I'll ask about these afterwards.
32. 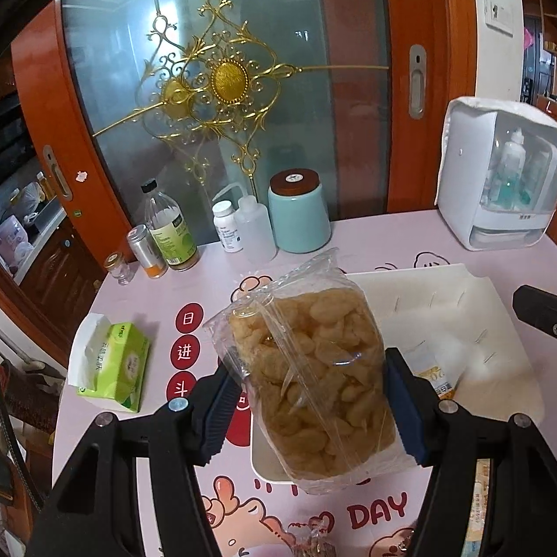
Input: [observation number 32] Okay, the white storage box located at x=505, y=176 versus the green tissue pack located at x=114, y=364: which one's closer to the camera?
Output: green tissue pack
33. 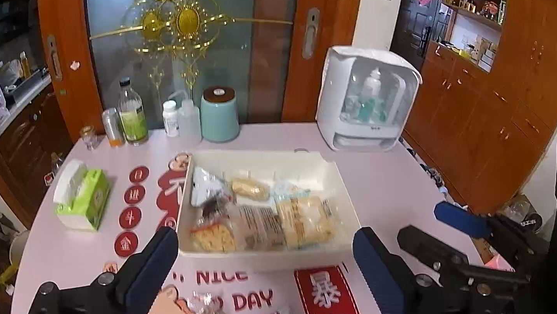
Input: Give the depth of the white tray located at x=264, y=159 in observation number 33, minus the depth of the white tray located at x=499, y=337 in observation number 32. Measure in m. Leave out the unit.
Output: 0.243
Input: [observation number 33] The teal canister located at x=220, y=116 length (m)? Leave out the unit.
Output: 0.162
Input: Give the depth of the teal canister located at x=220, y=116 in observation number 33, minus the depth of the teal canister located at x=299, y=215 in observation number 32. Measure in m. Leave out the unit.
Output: 0.170
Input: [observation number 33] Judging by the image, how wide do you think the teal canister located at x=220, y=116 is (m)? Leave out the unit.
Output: 0.104
